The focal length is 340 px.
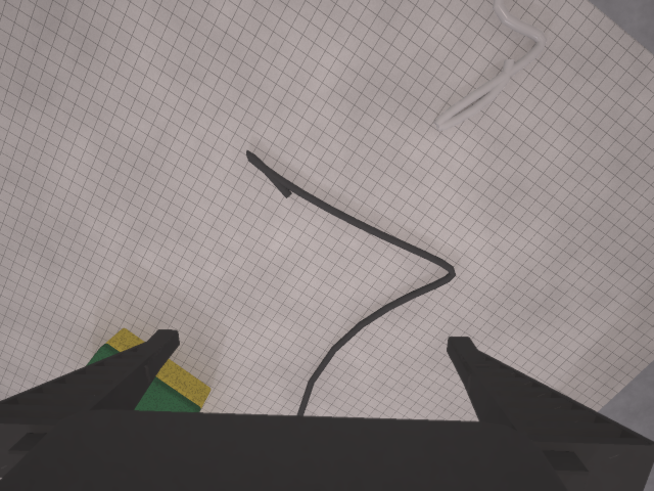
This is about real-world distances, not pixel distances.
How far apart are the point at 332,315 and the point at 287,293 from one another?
3.9 cm

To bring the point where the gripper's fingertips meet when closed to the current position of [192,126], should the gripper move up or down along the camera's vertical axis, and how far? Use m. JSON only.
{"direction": "up", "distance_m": 0.117}

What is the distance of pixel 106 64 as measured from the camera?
21.5 centimetres

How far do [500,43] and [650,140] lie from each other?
118 millimetres

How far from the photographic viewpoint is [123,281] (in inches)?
10.13

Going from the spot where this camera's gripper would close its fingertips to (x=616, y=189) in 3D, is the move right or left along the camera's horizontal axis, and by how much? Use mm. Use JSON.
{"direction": "right", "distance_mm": 202}

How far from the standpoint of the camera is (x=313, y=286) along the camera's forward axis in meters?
0.254

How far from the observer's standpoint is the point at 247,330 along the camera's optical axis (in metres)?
0.266

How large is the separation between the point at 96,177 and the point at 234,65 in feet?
0.404

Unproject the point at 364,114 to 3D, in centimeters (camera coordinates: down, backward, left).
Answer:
(-8.5, -21.9, -2.4)

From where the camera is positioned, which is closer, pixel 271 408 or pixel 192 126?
pixel 192 126

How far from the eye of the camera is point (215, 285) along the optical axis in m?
0.256

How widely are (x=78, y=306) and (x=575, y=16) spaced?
15.46 inches

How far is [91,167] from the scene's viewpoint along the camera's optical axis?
23.4cm

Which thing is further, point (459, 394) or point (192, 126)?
point (459, 394)

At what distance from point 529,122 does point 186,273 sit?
25.9cm

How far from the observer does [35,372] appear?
0.283 metres

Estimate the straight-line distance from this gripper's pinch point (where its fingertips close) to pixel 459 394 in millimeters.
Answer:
201

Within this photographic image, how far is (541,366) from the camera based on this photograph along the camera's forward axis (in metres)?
0.269

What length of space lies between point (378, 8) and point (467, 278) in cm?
18.7

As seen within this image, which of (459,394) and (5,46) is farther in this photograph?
(459,394)

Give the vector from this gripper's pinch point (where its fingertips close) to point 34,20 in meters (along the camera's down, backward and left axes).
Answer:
(-0.177, -0.074, 0.175)

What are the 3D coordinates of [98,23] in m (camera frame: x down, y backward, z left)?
(-0.137, -0.209, 0.141)

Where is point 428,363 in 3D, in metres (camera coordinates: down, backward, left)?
(0.094, -0.270, -0.081)

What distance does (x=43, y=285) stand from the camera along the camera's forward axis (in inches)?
10.23
